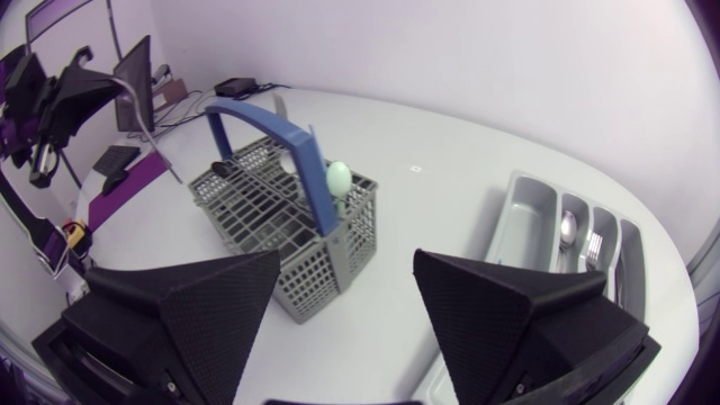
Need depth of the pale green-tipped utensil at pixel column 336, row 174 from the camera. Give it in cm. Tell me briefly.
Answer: The depth is 24.8 cm.
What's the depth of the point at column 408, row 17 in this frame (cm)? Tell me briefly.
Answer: The point at column 408, row 17 sits about 53.6 cm away.
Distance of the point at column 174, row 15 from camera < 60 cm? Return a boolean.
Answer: False
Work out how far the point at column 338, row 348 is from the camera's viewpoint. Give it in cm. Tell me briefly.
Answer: 24.2 cm.
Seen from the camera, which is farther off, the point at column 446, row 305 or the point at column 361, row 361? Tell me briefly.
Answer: The point at column 361, row 361, by depth.
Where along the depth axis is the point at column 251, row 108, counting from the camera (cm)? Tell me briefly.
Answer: I'd say 20.5 cm.
